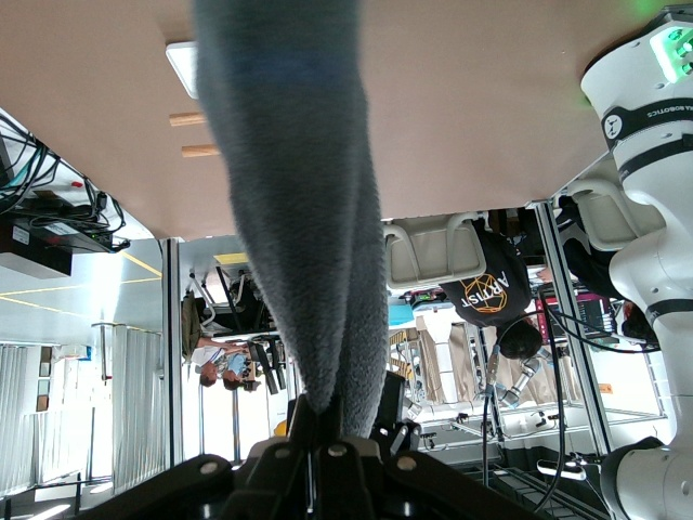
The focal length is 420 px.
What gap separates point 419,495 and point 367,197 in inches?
4.15

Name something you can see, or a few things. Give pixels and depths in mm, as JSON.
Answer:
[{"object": "rack", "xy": [186, 81], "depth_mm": 610}, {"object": "towel", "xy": [293, 184], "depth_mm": 156}]

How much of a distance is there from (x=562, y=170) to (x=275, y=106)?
1.05 metres

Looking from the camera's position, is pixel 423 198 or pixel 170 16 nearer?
pixel 170 16

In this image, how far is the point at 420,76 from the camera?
0.66 metres

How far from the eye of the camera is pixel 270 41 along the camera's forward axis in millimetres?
158

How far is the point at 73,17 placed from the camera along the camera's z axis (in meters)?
0.50

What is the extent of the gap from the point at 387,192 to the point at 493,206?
1.194 ft

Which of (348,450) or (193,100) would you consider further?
(193,100)

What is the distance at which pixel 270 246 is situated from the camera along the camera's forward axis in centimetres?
15.5

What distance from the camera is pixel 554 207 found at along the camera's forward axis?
127.9cm

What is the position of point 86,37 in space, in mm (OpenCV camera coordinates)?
(-334, -284, 526)

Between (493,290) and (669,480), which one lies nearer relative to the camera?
(669,480)

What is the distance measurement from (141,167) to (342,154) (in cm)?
79.8

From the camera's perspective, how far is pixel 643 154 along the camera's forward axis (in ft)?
1.96

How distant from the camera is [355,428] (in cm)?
15.6

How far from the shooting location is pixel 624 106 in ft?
2.05

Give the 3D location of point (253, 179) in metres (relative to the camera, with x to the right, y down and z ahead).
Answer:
(-0.036, -0.031, 0.158)
